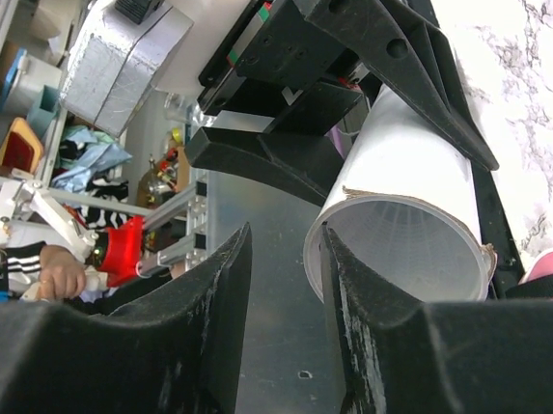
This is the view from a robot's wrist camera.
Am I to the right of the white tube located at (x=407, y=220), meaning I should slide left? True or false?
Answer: False.
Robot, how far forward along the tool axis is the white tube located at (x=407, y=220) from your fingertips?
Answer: Around 0.7 inches forward.
